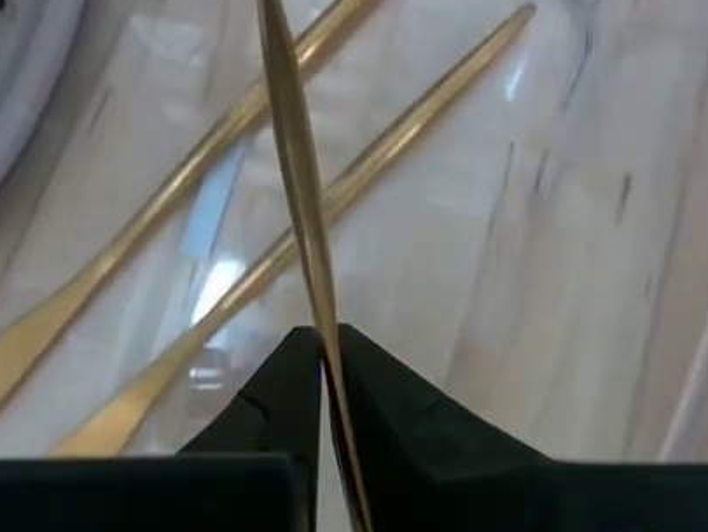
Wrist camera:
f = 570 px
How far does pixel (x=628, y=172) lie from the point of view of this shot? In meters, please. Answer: 0.195 m
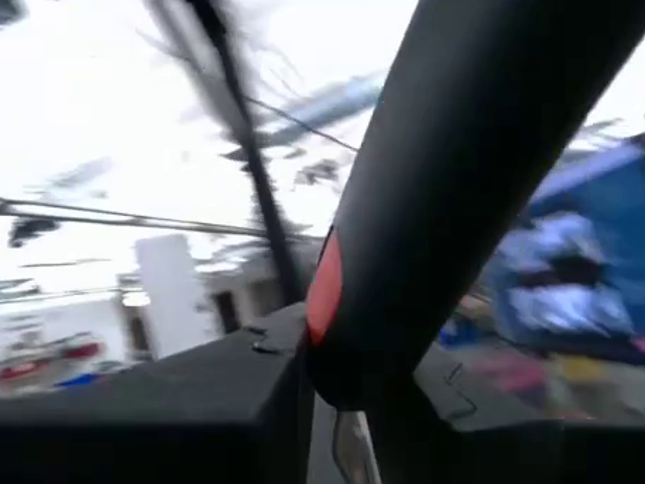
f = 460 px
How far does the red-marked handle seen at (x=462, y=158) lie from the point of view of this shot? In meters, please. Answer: 0.055 m
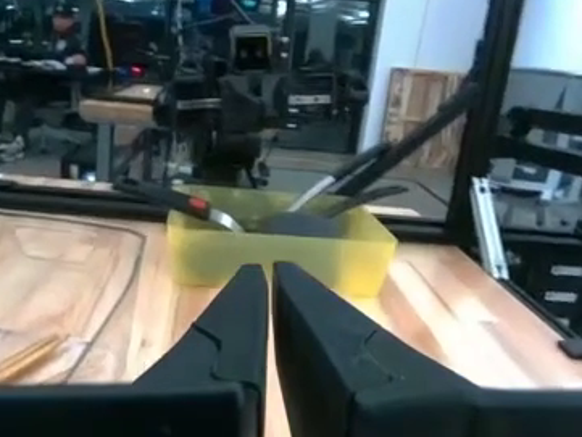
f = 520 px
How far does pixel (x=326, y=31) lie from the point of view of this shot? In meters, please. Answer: 4.165 m
